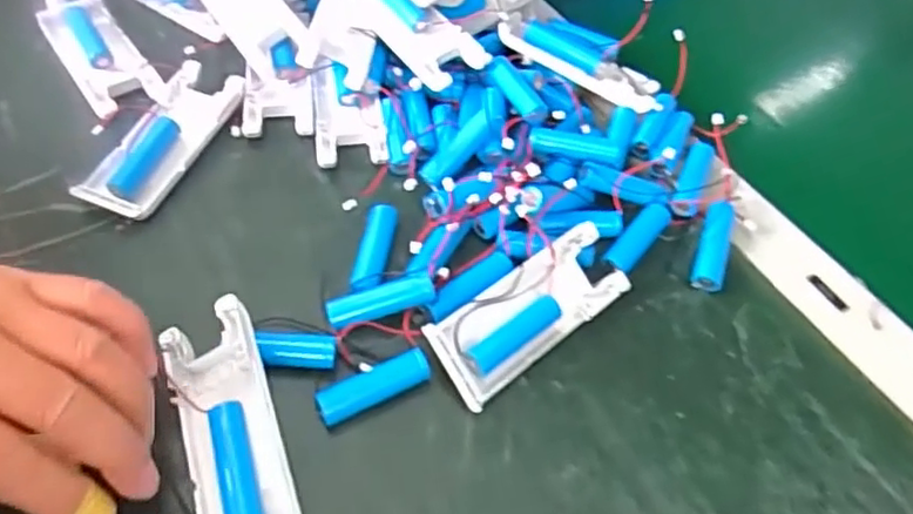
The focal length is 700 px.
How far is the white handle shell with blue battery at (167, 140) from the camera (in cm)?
39.0
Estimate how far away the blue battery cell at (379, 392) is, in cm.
31.4
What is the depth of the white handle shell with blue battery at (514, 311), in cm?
33.9
